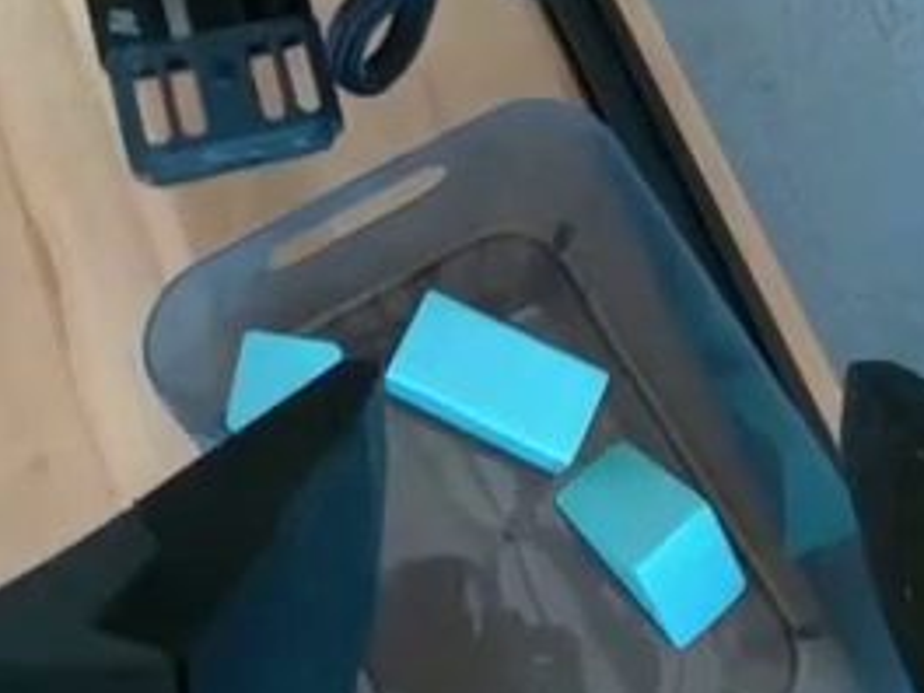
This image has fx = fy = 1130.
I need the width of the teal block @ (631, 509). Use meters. Approx. 0.033 m.
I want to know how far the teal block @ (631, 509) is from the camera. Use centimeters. Approx. 33.8 cm.
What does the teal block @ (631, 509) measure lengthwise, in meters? Approx. 0.058 m.
